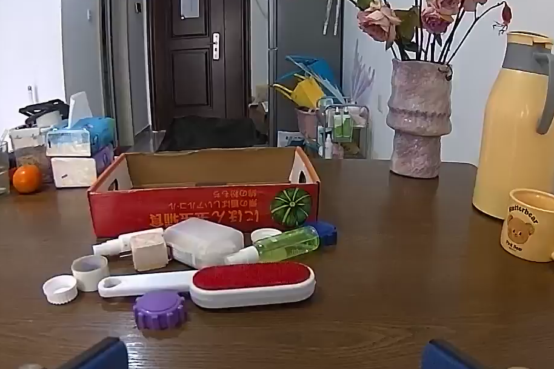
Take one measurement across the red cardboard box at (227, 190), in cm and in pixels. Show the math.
Real size ≈ 32.4 cm
Endpoints: (88, 196), (318, 187)
Size in the image = √((318 − 88)² + (196 − 187)²) = 230 px
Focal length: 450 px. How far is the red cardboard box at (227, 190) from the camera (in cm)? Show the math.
Distance from the camera = focal length × real size ÷ size in the image = 450 × 32.4 ÷ 230 = 63.4 cm
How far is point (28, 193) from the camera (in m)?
0.82
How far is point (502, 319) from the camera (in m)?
0.43
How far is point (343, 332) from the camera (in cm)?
42.6
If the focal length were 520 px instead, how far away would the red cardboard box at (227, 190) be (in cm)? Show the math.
Distance from the camera = focal length × real size ÷ size in the image = 520 × 32.4 ÷ 230 = 73.3 cm
